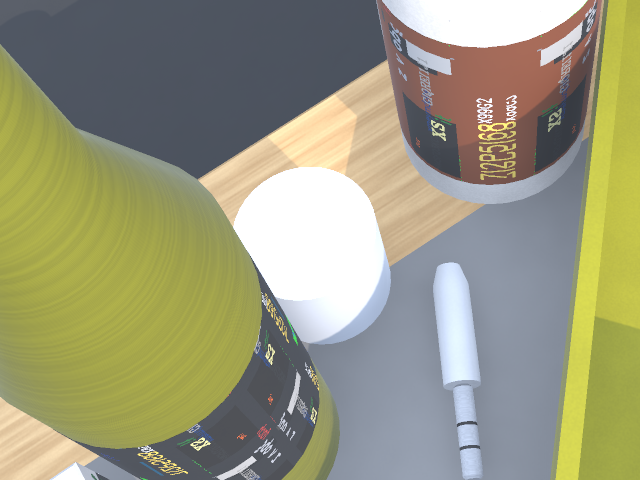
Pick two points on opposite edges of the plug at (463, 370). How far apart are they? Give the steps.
True size: about 1.2 cm
Edge pixels: (442, 373), (478, 369)
Size in the image = sqrt((478 - 442)^2 + (373 - 369)^2) = 36 px
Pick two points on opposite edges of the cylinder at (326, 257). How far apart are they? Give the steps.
True size: about 6.1 cm
Edge pixels: (277, 174), (368, 326)
Size in the image = sqrt((368 - 277)^2 + (326 - 174)^2) = 177 px
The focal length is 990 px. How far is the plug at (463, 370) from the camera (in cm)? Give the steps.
Distance = focal length * true size / size in the image = 990 * 1.2 / 36 = 33.0 cm
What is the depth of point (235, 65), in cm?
87.6
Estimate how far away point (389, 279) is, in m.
0.34
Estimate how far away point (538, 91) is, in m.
0.29
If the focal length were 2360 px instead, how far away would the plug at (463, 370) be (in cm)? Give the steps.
Distance = focal length * true size / size in the image = 2360 * 1.2 / 36 = 78.7 cm
